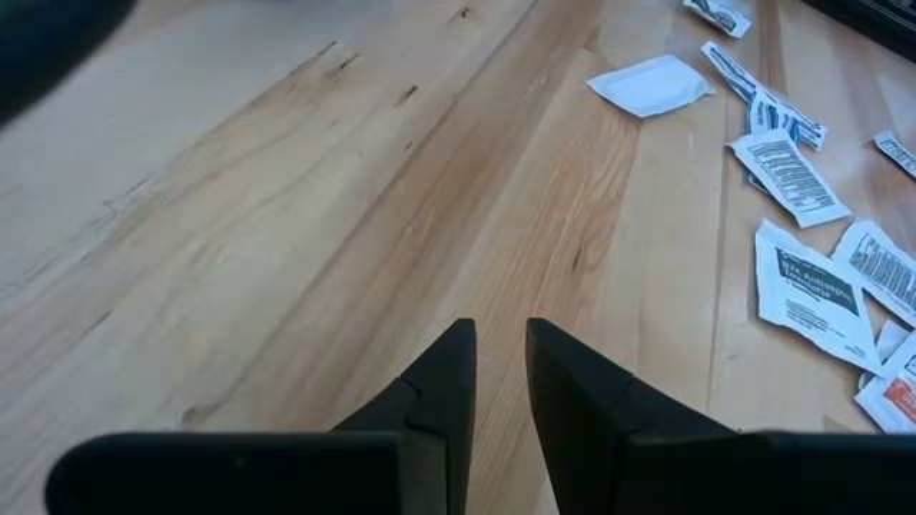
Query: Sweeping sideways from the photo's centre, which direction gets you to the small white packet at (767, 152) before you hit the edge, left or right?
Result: Right.
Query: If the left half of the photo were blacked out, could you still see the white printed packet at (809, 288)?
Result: Yes.
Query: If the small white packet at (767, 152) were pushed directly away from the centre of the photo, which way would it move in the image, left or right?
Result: Right.
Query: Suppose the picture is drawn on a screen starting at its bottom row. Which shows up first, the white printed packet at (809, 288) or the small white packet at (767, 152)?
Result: The white printed packet.
